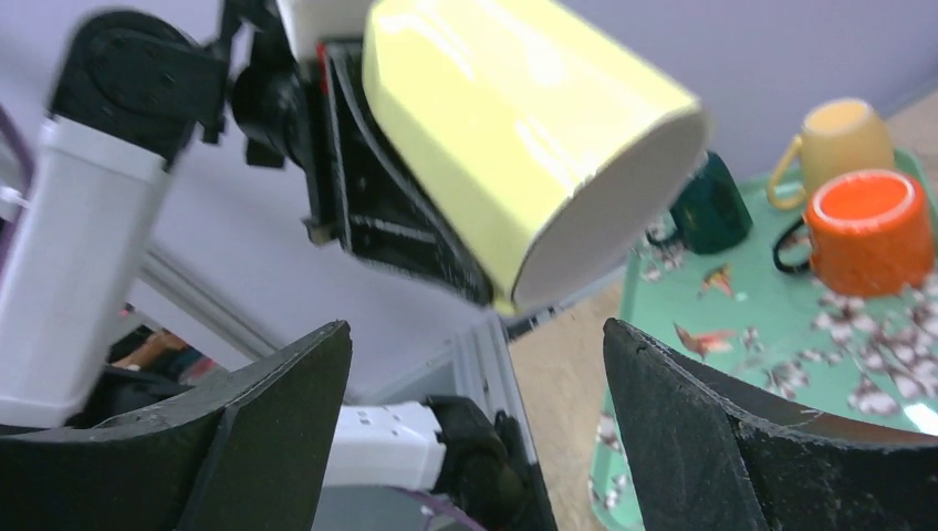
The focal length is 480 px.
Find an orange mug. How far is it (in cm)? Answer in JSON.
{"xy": [867, 221], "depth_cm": 39.8}
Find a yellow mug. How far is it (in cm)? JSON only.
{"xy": [842, 144], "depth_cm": 46.1}
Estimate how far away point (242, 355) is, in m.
0.70
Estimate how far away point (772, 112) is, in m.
0.62
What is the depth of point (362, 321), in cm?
72.1
